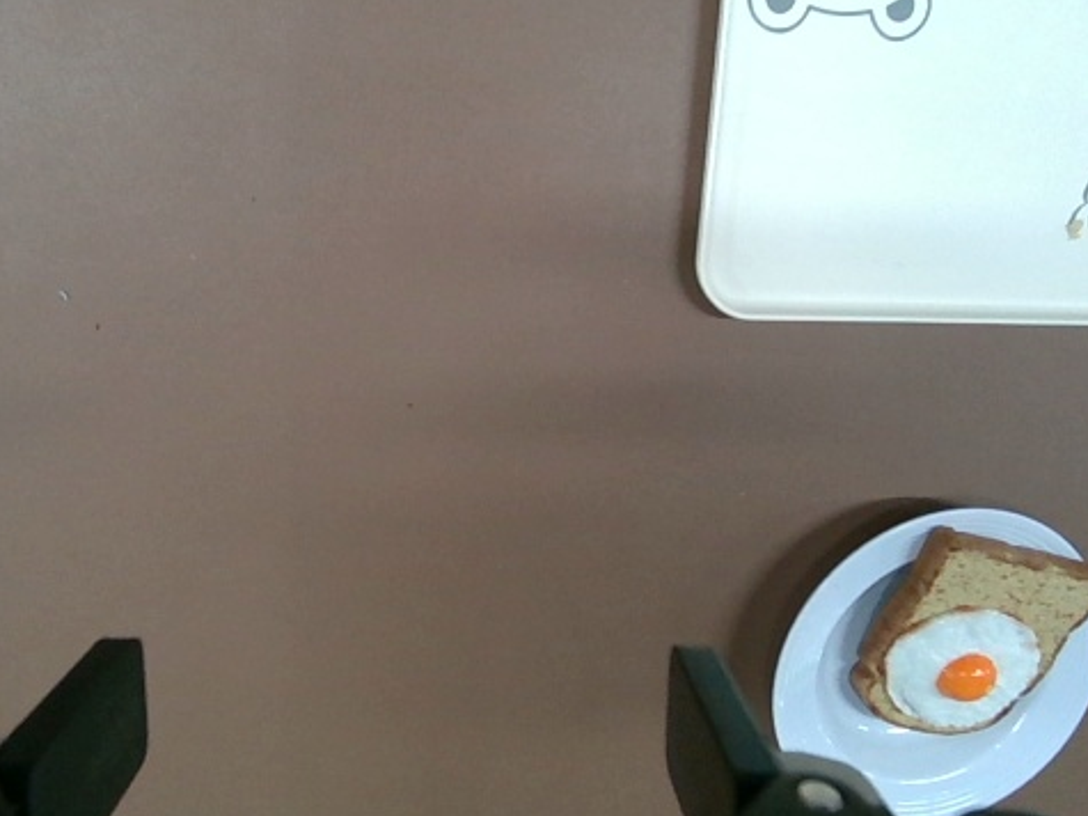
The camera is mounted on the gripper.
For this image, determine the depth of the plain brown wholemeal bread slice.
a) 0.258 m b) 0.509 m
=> b)
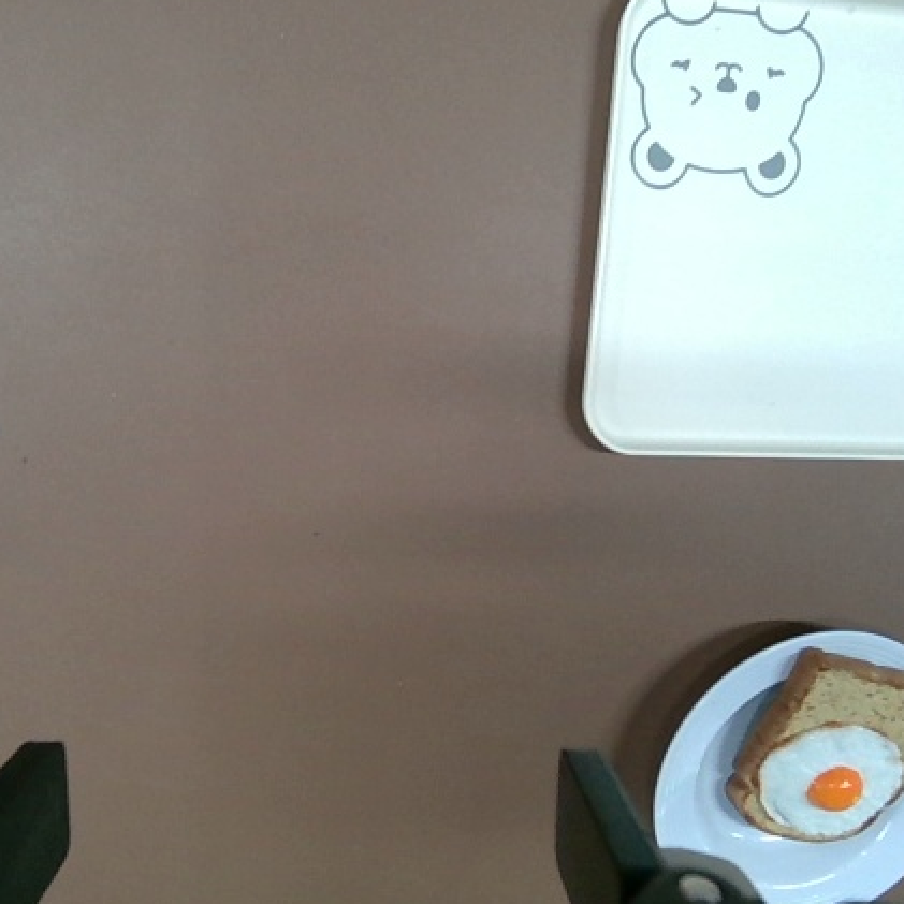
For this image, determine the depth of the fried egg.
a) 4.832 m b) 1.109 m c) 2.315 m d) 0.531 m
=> d)
